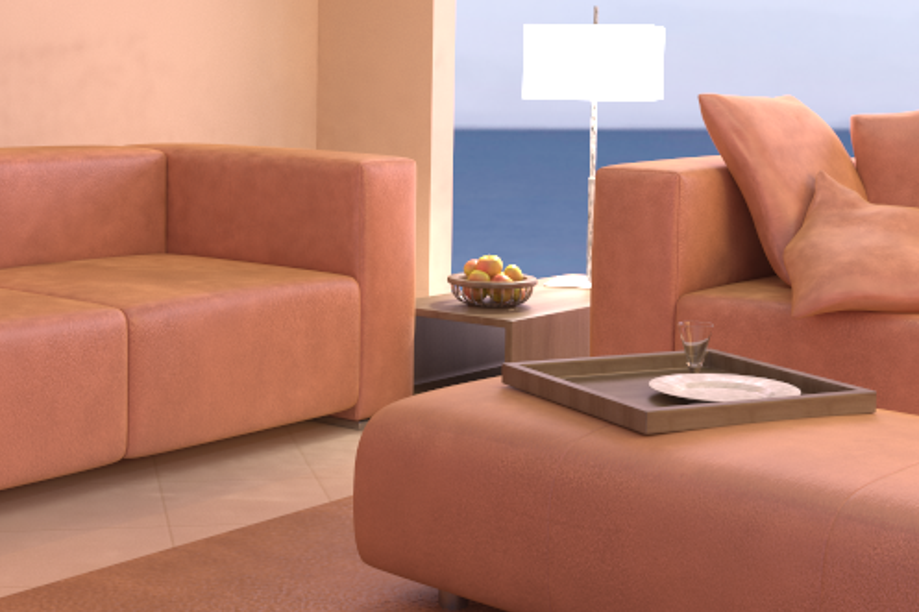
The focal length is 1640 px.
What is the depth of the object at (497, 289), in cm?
430.2
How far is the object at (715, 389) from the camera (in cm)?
266.1
